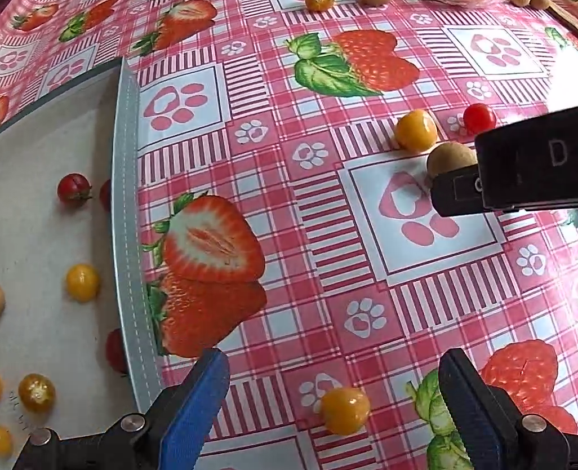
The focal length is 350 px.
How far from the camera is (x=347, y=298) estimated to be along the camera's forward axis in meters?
0.16

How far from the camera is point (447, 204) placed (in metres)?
0.13

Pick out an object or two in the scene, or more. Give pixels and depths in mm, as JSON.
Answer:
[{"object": "tray", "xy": [128, 237], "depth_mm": 163}]

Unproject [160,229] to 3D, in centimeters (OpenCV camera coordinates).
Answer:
(-7.2, -0.4, 18.6)

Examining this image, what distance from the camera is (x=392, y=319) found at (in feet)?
0.50

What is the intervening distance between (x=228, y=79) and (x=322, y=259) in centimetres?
14.8

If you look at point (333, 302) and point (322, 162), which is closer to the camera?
point (333, 302)

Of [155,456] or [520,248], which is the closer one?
[155,456]

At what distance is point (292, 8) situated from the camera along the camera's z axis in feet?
0.84

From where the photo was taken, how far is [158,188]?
7.71 inches

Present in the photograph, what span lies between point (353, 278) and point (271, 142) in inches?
3.66

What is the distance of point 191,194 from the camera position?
19.1cm

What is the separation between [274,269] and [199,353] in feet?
0.18

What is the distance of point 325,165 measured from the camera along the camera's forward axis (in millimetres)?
187

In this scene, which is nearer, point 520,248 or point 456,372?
point 456,372

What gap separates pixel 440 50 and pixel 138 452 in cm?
28.7

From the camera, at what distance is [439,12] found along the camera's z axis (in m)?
0.24

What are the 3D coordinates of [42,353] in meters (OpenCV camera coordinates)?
(-0.150, 0.065, 0.160)
